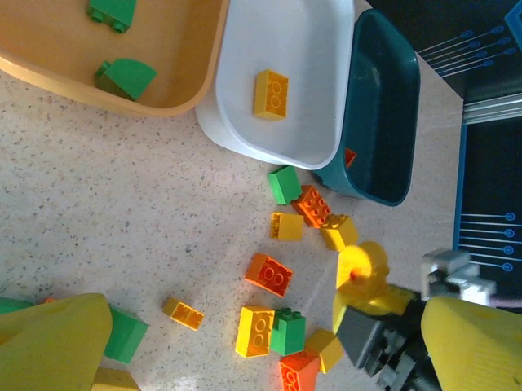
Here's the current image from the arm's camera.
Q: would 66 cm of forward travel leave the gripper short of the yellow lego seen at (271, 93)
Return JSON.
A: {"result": false}
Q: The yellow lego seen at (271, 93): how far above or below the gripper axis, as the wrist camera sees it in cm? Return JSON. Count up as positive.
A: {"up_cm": 1.5}
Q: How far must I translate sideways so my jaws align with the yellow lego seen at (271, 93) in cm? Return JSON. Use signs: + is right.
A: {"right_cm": 0.4}
